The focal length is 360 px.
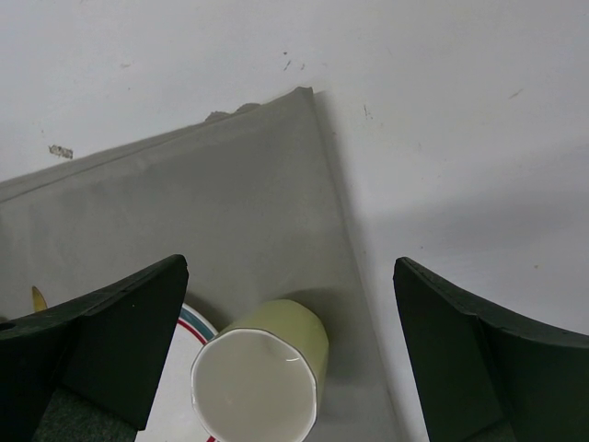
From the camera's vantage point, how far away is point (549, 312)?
29.3 cm

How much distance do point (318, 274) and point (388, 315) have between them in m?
0.071

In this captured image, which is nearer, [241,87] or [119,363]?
[119,363]

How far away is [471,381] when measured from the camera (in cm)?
7.7

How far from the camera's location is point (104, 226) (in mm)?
359

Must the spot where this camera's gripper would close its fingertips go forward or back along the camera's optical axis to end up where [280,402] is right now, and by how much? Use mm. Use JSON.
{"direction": "forward", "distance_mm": 80}

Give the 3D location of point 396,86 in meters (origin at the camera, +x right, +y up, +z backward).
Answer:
(0.081, 0.115, -0.313)

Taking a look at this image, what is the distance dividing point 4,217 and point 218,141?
0.848 feet

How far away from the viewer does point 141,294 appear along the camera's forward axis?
0.111 m

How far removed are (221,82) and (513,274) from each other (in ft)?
1.026

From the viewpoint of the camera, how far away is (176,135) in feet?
1.131

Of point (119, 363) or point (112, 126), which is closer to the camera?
point (119, 363)

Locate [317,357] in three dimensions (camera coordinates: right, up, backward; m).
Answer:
(0.010, -0.093, -0.240)

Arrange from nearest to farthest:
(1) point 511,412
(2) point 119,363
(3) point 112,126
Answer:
(1) point 511,412 → (2) point 119,363 → (3) point 112,126

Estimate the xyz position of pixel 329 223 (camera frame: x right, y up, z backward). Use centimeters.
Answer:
(2.3, -0.4, -31.2)

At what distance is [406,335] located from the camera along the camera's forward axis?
0.427 feet

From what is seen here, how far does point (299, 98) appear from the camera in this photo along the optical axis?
30.2cm

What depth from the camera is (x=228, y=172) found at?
1.081ft

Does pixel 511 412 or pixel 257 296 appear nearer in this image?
pixel 511 412

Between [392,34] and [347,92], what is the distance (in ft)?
0.204

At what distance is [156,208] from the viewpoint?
347 millimetres

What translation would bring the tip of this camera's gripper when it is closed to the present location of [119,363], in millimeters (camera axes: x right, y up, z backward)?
(-45, -21, 51)

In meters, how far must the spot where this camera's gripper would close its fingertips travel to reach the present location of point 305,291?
0.179

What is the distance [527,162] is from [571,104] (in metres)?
0.056

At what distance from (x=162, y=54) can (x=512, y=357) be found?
1.275 feet

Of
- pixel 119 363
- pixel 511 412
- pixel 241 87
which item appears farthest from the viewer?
pixel 241 87

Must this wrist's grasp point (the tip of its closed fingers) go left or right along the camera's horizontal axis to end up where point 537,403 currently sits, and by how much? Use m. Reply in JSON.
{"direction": "right", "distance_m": 0.044}
